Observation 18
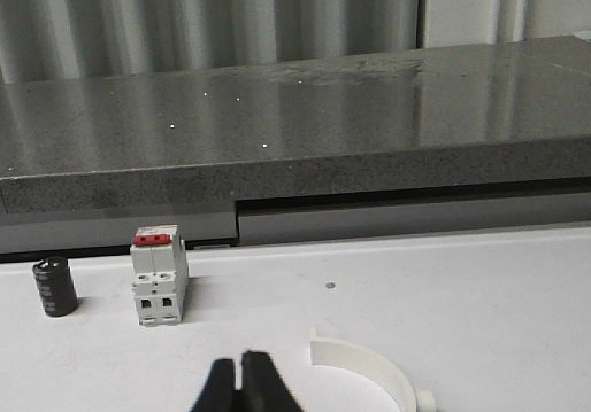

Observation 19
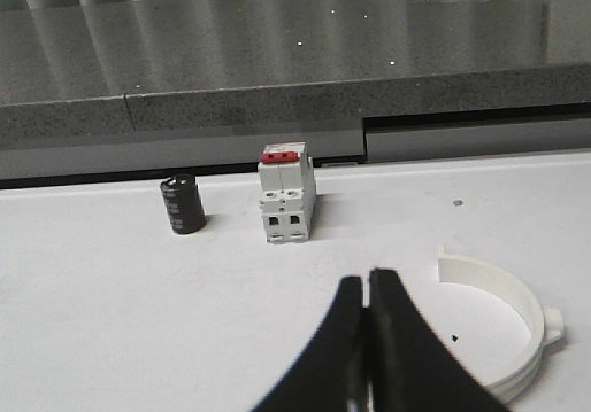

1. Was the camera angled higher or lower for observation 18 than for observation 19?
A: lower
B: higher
B
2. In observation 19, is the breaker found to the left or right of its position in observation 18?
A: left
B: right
B
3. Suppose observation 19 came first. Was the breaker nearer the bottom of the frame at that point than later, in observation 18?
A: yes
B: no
B
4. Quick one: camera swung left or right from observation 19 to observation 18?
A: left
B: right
B
